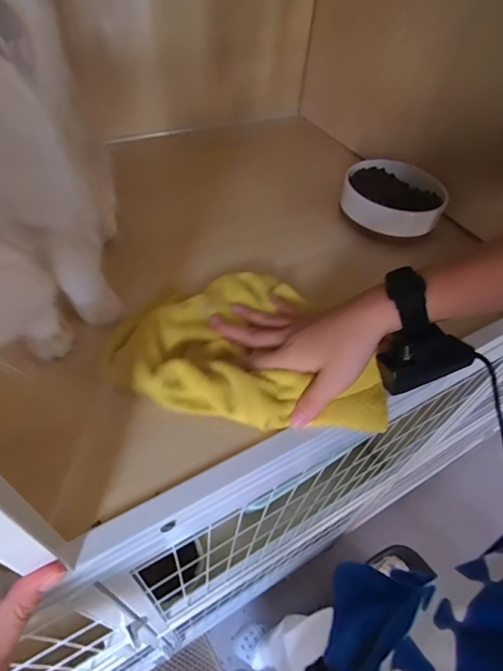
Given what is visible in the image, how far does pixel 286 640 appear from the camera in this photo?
2.591 ft

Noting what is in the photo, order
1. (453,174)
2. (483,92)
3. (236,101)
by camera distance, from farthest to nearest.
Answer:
(236,101), (453,174), (483,92)

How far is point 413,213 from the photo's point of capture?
0.510 m

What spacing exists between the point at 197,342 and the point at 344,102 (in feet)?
2.051

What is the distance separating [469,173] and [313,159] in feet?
1.012

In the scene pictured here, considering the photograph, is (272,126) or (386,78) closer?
(386,78)

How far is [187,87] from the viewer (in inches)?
26.44

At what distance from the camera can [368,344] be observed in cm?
31.6

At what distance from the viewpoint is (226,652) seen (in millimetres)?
1252

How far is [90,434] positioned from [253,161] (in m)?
0.744

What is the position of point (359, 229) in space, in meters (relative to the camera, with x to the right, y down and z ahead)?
(0.145, -0.142, 0.537)

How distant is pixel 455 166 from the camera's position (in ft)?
1.944

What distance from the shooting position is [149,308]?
402 mm

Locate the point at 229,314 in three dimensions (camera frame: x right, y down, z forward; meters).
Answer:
(-0.023, -0.021, 0.409)

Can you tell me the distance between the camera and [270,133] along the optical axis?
0.830 meters

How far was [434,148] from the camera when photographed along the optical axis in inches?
23.45

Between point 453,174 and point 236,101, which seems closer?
point 453,174

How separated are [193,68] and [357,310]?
0.556 meters

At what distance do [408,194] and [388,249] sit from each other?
104mm

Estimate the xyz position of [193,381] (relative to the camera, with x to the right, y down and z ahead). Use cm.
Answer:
(-4.9, 3.9, 33.8)

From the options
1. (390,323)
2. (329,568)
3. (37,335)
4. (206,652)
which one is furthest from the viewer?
(329,568)

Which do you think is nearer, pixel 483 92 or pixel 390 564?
pixel 483 92

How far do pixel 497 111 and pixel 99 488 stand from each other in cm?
54.1
